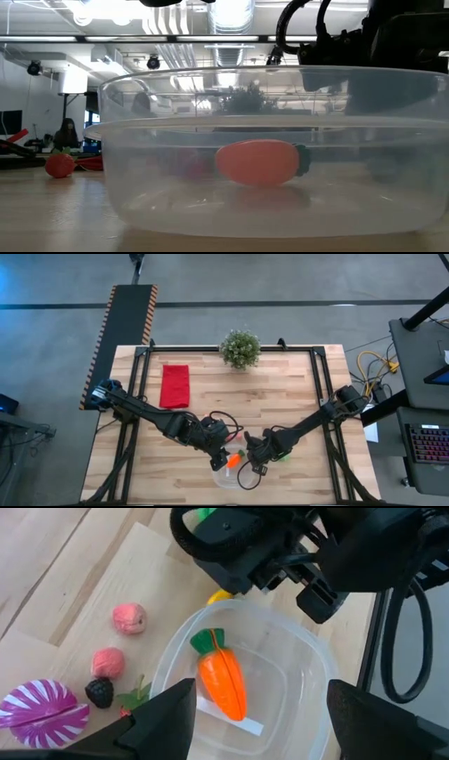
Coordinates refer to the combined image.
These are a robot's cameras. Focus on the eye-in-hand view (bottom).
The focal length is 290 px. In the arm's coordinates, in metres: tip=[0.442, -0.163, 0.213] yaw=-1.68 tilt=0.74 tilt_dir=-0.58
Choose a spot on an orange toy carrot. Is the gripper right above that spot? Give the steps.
Orange toy carrot: at (223, 681)
Going straight down, the gripper lands at: (171, 713)
Error right in the image ≈ 0.037 m
Error up in the image ≈ 0.027 m
Image right, in the arm's axes = (cos(yaw), sin(yaw)) = (cos(-1.68), sin(-1.68)) = (-0.109, -0.994)
Image up, in the arm's axes = (-sin(yaw), cos(yaw)) = (0.994, -0.109)
Move = error right × image right + error up × image up = 0.037 × (-0.109, -0.994) + 0.027 × (0.994, -0.109) = (0.023, -0.040) m
New position = tip + move = (0.442, -0.163) + (0.023, -0.040) = (0.465, -0.203) m
Distance to move = √(0.023² + (-0.040)²) = 0.046 m
Lined up (within 0.02 m)? 0.046 ≥ 0.02, so no
